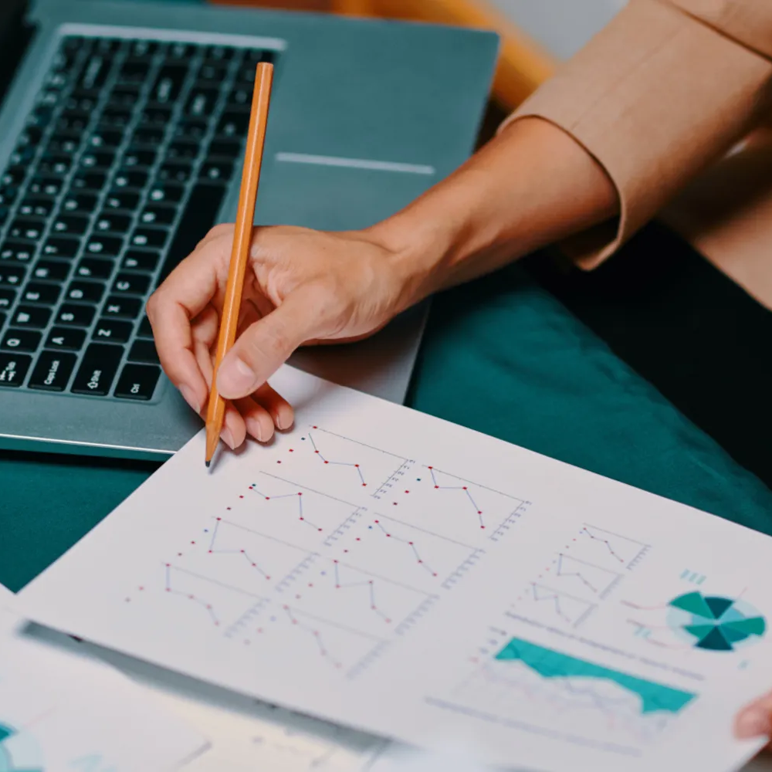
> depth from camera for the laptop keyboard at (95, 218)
82 centimeters.
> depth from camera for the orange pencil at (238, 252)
71 centimeters.
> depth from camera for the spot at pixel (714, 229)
92 centimeters.
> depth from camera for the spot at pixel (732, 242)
91 centimeters.
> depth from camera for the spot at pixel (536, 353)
78 centimeters.
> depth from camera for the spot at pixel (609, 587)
63 centimeters.
